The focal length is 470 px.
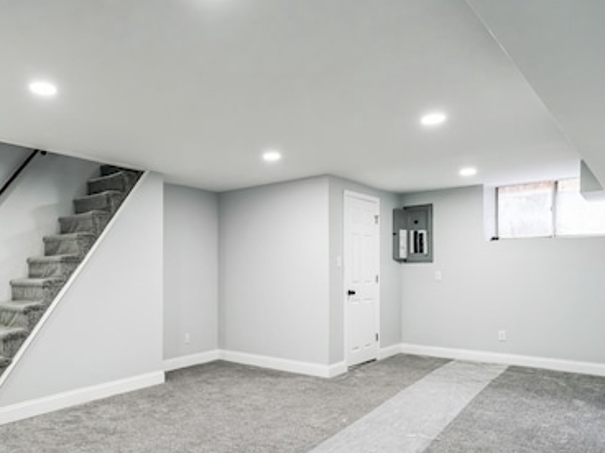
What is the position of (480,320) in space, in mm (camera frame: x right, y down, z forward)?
(2207, 1238, 6364)

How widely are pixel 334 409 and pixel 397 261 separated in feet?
10.9

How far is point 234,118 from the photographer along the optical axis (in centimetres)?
331

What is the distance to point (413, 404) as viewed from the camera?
424 cm

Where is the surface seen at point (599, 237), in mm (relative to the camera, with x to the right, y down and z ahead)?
(3188, 164, 5836)

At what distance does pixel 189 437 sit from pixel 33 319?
5.46ft

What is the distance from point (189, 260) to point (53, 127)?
9.21 feet

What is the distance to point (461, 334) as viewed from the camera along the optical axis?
6488 millimetres

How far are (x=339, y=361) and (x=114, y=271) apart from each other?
9.00 feet

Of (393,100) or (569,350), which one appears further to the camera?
(569,350)

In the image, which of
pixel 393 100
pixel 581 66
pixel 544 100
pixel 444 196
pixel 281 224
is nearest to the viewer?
pixel 581 66

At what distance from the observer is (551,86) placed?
85.9 inches

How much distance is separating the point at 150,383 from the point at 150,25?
3.64 m

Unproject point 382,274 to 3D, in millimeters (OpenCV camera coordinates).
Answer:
(1015, 677, 6534)

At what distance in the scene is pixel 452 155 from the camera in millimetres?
4701

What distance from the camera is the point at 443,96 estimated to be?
3083 millimetres

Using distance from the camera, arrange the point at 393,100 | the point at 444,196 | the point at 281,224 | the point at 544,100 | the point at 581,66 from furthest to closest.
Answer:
the point at 444,196 → the point at 281,224 → the point at 393,100 → the point at 544,100 → the point at 581,66

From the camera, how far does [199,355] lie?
5768 millimetres

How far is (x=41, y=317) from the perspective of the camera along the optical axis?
3587 mm

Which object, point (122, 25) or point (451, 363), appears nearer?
point (122, 25)

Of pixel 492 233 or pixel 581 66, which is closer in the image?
pixel 581 66

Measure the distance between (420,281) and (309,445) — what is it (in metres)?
4.14

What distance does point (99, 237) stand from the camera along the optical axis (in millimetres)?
4164
